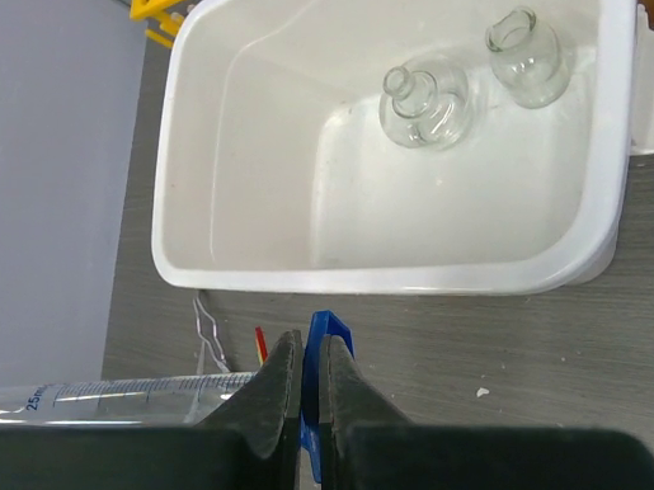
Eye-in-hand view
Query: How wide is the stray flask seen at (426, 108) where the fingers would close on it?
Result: about 3 inches
